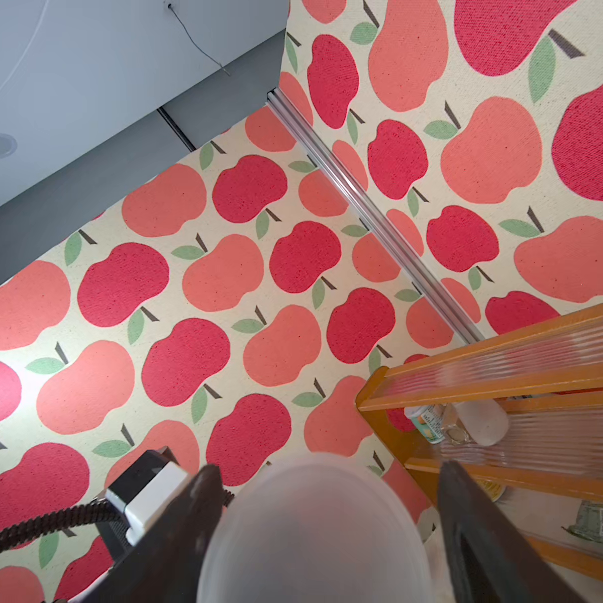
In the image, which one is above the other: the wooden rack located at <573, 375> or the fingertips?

the wooden rack located at <573, 375>

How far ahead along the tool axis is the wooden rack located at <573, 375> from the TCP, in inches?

6.7

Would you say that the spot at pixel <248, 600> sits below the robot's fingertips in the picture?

yes

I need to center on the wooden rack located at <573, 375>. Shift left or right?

right

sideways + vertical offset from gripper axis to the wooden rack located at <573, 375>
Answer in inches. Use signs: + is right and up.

[8.4, -4.1]

